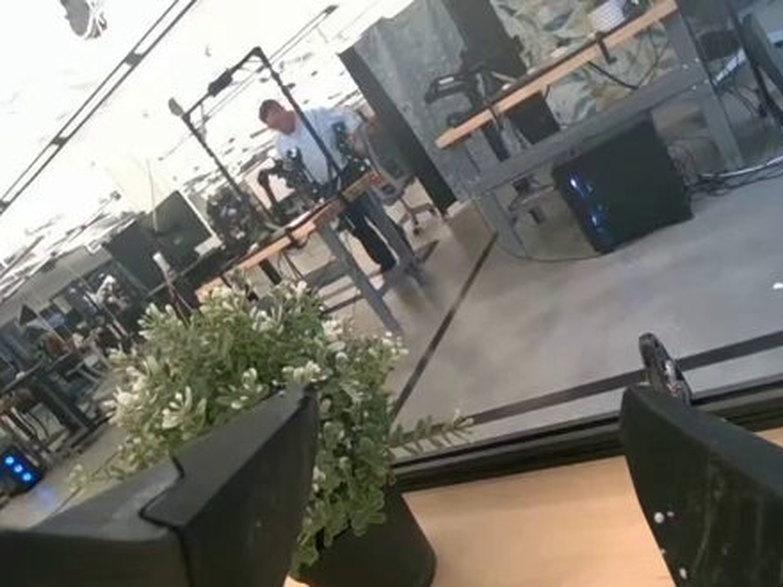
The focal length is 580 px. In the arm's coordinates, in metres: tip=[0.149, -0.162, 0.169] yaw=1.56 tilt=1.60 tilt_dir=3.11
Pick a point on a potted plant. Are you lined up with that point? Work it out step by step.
Potted plant: pixel (221, 356)
Going straight down, the gripper lands: below the picture
Error right in the picture ≈ -0.126 m
Error up in the picture ≈ 0.167 m
Picture right, in the arm's axes = (cos(yaw), sin(yaw)) = (cos(1.56), sin(1.56)) = (0.011, 1.000)
Picture up, in the arm's axes = (-sin(yaw), cos(yaw)) = (-1.000, 0.011)
Move = error right × picture right + error up × picture up = -0.126 × (0.011, 1.000) + 0.167 × (-1.000, 0.011) = (-0.168, -0.124) m
Goal = tip + move = (0.149, -0.162) + (-0.168, -0.124) = (-0.019, -0.286) m
Length of the move = √((-0.168)² + (-0.124)²) = 0.209 m
Lined up (within 0.02 m)? 0.209 ≥ 0.02, so no
